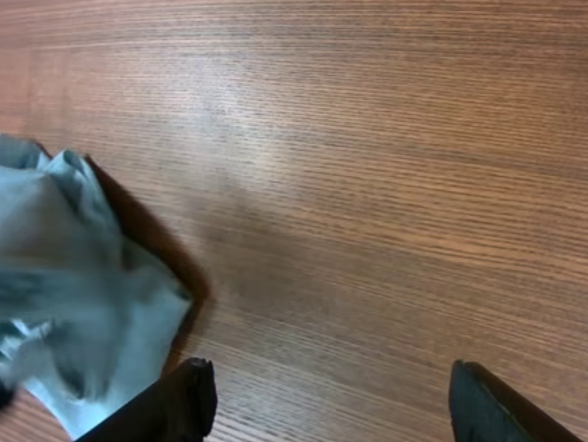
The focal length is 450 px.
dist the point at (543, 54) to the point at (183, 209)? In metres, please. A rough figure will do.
Just about 0.23 m.
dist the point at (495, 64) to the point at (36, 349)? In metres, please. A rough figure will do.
Just about 0.32 m.
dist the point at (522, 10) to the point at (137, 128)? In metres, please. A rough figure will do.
Just about 0.25 m.
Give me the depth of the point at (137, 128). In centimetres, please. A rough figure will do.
That's 31 cm.
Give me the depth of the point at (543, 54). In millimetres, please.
The camera is 208 mm from the point at (543, 54).
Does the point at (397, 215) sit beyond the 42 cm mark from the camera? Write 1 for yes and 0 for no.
0
